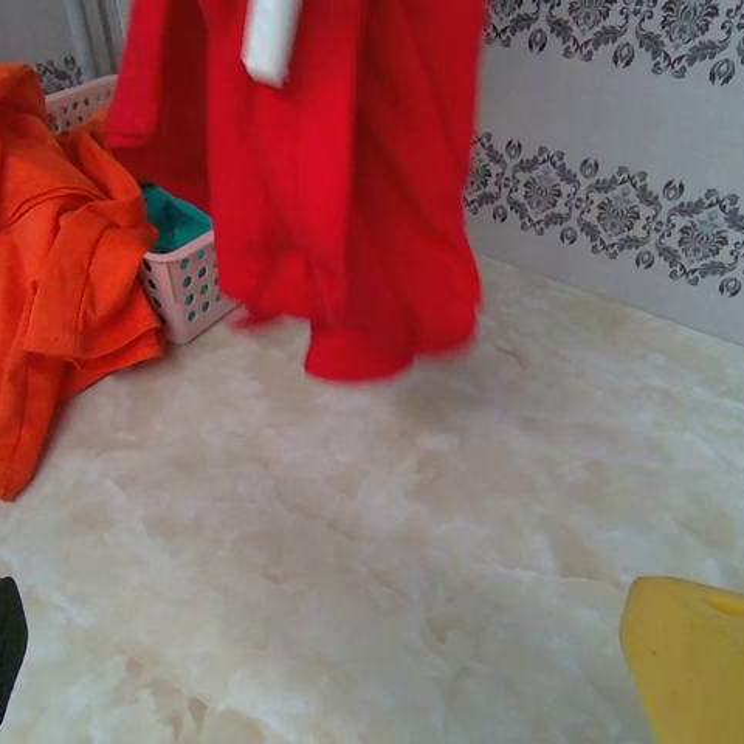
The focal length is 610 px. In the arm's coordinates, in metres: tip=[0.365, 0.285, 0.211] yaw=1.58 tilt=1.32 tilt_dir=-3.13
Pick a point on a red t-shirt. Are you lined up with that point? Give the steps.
Red t-shirt: pixel (337, 186)
Going straight down, the gripper lands: below the picture
Offset right in the picture ≈ 0.005 m
Offset up in the picture ≈ 0.107 m
Picture right, in the arm's axes = (cos(yaw), sin(yaw)) = (cos(1.58), sin(1.58)) = (-0.009, 1.000)
Picture up, in the arm's axes = (-sin(yaw), cos(yaw)) = (-1.000, -0.009)
Move = offset right × picture right + offset up × picture up = 0.005 × (-0.009, 1.000) + 0.107 × (-1.000, -0.009) = (-0.107, 0.004) m
Goal = tip + move = (0.365, 0.285) + (-0.107, 0.004) = (0.258, 0.289) m
Length of the move = √((-0.107)² + 0.004²) = 0.107 m
Lined up (within 0.02 m)? 0.107 ≥ 0.02, so no
